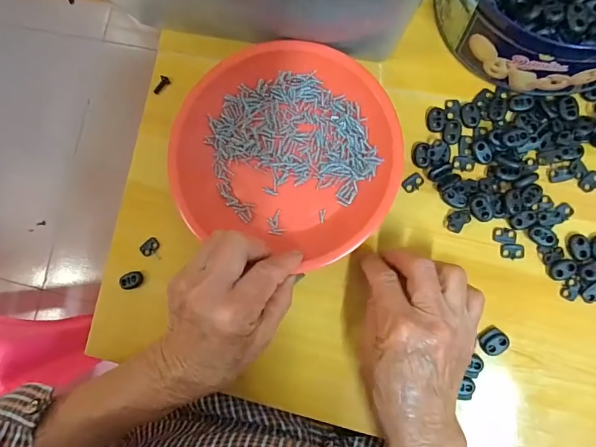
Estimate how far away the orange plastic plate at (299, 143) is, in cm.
34.8
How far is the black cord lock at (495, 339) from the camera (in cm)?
33.1
